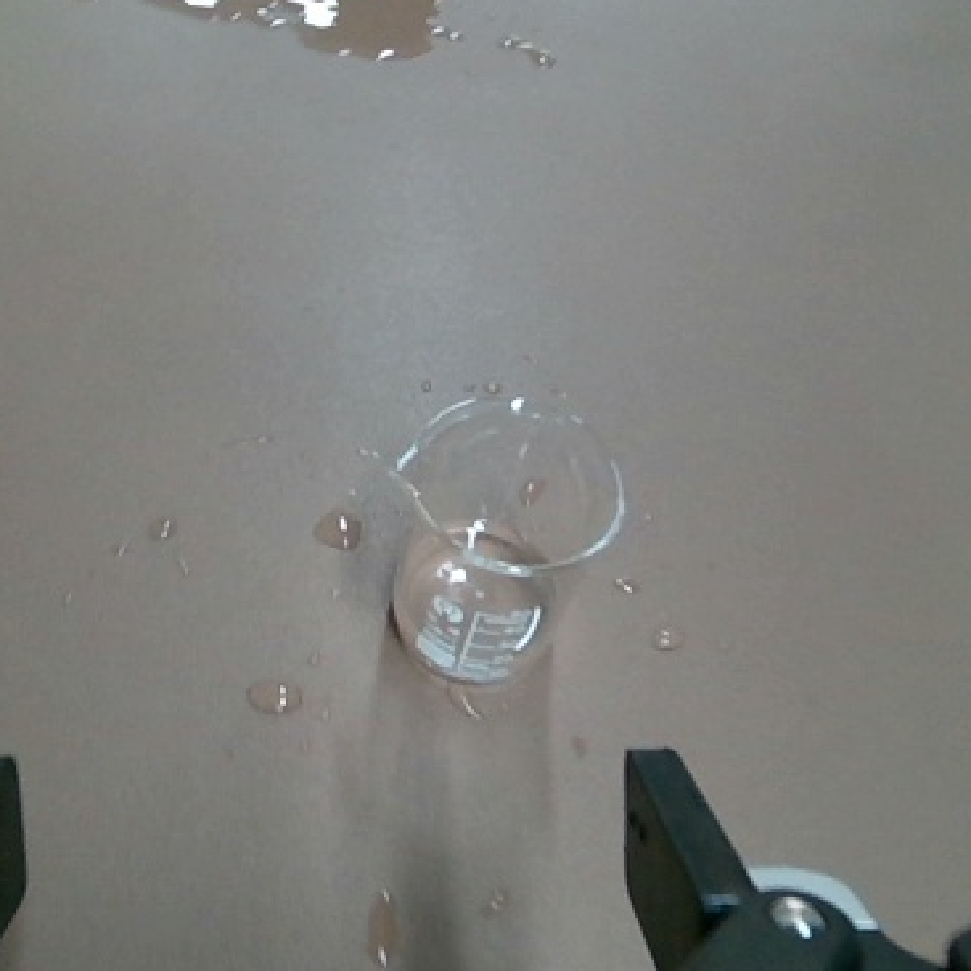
1. To reach the cup at column 514, row 493, how far do I go left or right, up or down, forward or back?
A: left 1.9 inches, then up 0.5 inches, then forward 5.8 inches
B: right 1.9 inches, then up 0.5 inches, then forward 5.8 inches
B: right 1.9 inches, then up 0.5 inches, then forward 5.8 inches
2. Does the puddle at column 345, row 3 lie closer than 20 inches to the tips of the claw?
A: No
B: Yes
B: Yes
